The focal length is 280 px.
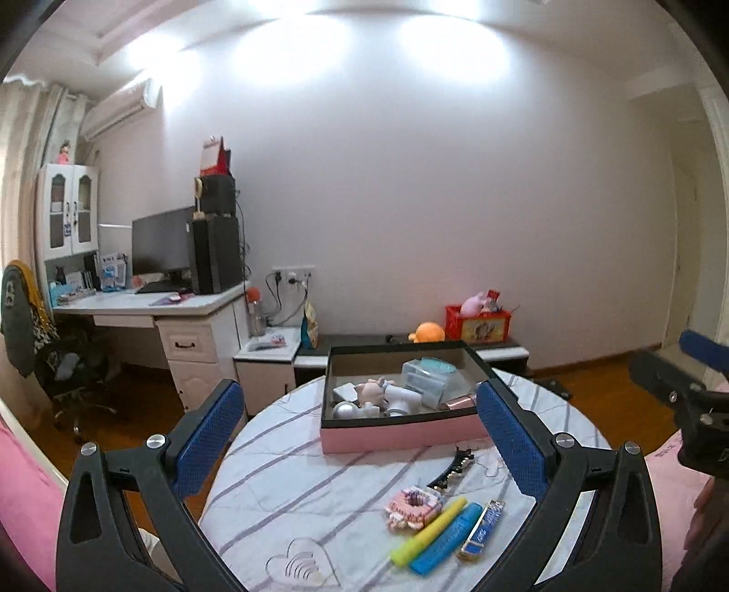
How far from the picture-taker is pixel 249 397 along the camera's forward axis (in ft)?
4.223

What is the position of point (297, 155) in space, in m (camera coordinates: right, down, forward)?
(-0.326, -0.784, 1.367)

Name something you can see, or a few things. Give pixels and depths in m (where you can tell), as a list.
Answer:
- teal case (434, 365)
- nail clipper (482, 531)
- pig doll (373, 392): 0.394 m
- yellow marker (428, 531): 0.191 m
- round striped table (319, 492): 0.266 m
- desk (151, 310): 1.010 m

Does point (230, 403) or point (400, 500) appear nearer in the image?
point (230, 403)

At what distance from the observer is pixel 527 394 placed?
42.0 centimetres

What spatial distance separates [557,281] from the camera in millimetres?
1517

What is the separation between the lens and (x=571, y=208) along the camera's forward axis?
4.592 feet

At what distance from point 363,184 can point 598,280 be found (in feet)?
5.968

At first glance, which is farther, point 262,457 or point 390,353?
point 390,353

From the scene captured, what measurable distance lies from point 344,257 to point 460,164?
33.27 inches

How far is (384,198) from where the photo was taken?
4.668 feet

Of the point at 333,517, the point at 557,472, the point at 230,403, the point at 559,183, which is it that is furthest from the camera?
the point at 559,183

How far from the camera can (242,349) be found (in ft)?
4.259

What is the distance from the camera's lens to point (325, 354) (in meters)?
1.343

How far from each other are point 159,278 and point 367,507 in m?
1.803

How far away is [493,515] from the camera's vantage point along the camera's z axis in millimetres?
201

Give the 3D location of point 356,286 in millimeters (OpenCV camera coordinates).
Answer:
(-4, -72, 1533)

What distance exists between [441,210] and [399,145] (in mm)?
423
